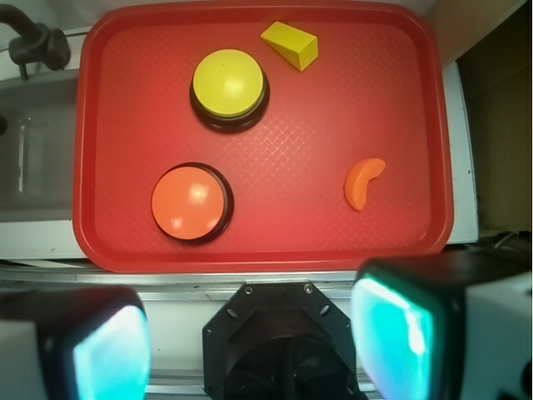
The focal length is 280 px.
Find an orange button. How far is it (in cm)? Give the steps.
Position in the image: (189, 202)
Edges: (151, 202), (231, 202)
Size in the image = 231 - 151 = 80 px
True size ≈ 7.8 cm
Depth = focal length * true size / size in the image = 280 * 7.8 / 80 = 27.3 cm
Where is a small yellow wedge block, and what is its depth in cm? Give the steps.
Position in the image: (290, 43)
Edges: (280, 55), (302, 31)
Size in the image = sqrt((302 - 280)^2 + (55 - 31)^2) = 33 px
True size ≈ 3.4 cm
Depth = focal length * true size / size in the image = 280 * 3.4 / 33 = 28.8 cm
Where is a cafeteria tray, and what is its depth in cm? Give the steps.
Position in the image: (92, 133)
Edges: (76, 136), (446, 136)
Size in the image = 446 - 76 = 370 px
True size ≈ 41.0 cm
Depth = focal length * true size / size in the image = 280 * 41.0 / 370 = 31.0 cm
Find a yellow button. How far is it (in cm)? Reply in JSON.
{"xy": [229, 84], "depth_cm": 27.1}
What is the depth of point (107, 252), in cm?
29.1
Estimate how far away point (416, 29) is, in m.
0.30
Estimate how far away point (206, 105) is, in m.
0.27
